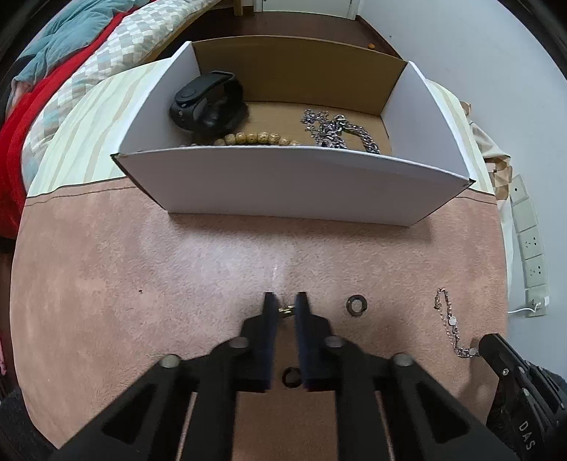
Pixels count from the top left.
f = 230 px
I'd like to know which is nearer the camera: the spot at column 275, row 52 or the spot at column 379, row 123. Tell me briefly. Should be the spot at column 275, row 52.
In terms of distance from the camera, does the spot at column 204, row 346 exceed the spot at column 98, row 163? nope
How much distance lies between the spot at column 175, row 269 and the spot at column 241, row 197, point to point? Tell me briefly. Estimated: 0.064 m.
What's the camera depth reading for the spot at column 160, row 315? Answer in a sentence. It's roughly 0.121 m from the lens.
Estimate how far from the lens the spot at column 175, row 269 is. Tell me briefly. About 0.131 m from the camera.
